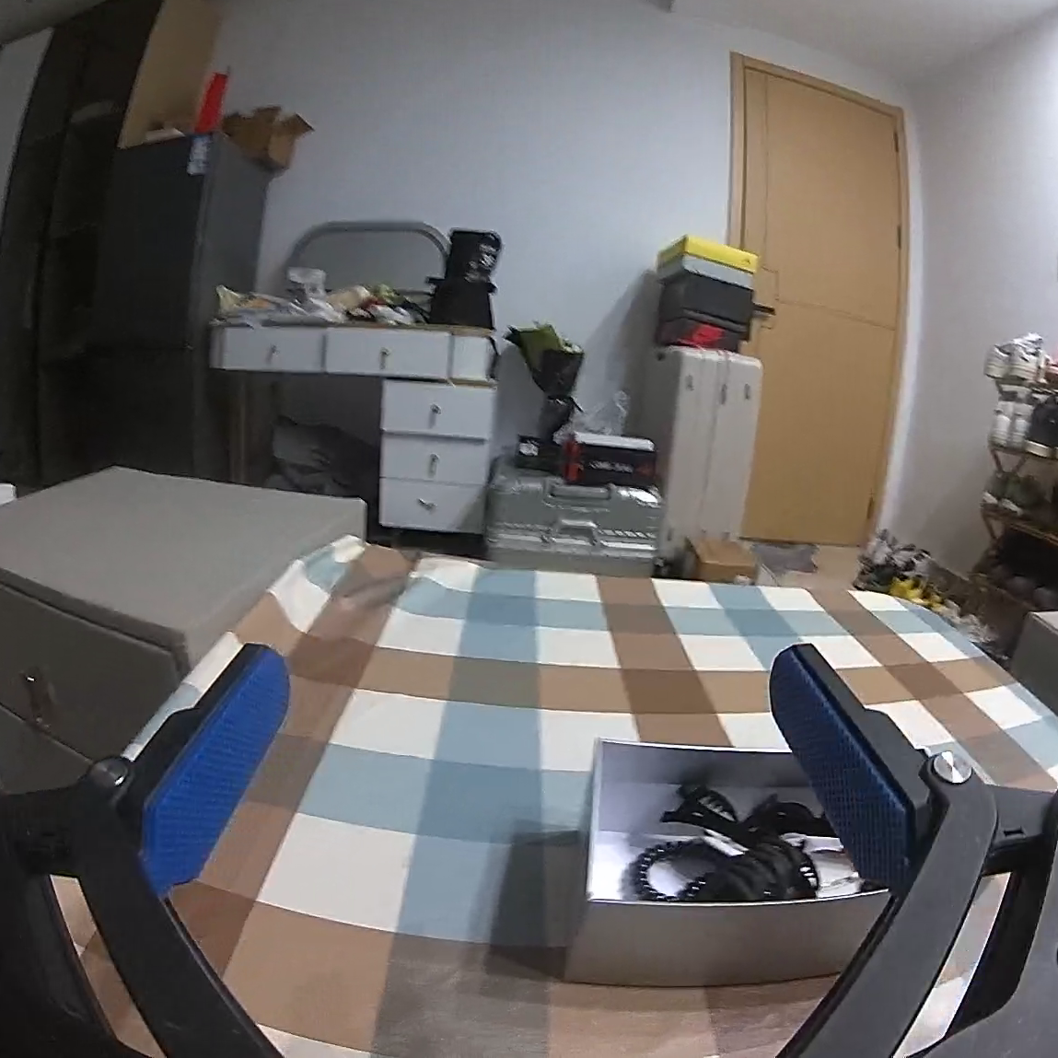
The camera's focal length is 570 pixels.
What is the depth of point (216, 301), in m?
1.709
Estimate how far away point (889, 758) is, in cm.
6.5
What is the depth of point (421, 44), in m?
1.788
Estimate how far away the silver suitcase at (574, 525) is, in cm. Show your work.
Actual size ≈ 47.7 cm
Edge pixels: (486, 511), (658, 540)
Size in the image = √((658 − 486)² + (540 − 511)²) = 174 px
Depth = focal length × actual size / size in the image = 570 × 47.7 / 174 = 156.3 cm
